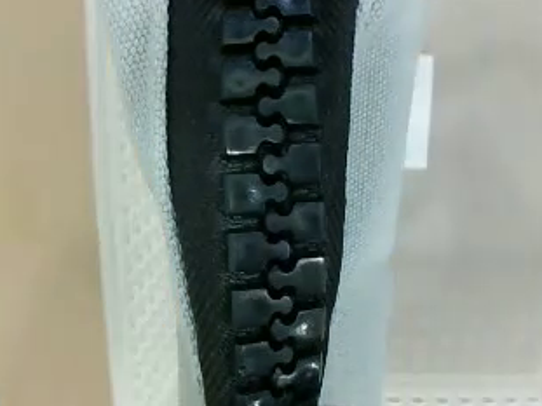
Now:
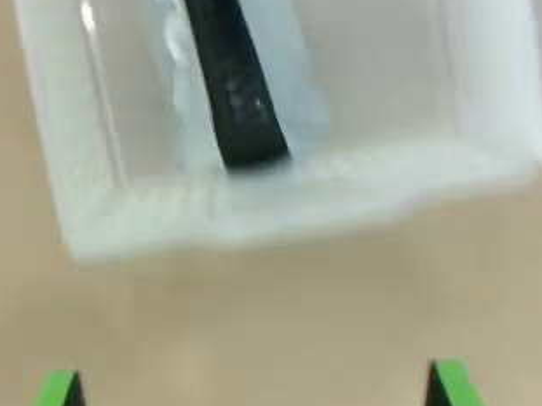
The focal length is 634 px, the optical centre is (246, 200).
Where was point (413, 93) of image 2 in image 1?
[514, 336]
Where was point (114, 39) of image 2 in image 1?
hidden
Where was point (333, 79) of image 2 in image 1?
[435, 310]
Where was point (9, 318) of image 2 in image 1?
out of view
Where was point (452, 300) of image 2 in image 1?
out of view
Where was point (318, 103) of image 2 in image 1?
[411, 331]
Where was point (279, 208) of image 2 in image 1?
out of view
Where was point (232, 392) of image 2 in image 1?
out of view
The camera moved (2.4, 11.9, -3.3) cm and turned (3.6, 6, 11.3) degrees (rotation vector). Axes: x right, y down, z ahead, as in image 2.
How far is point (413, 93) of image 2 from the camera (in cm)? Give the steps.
In image 1: (514, 336)
Lens distortion: too large to triangulate
Depth by eye ≈ 33.2 cm
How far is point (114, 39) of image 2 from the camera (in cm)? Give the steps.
In image 1: hidden, so can't triangulate
Depth by eye ≈ 32.4 cm
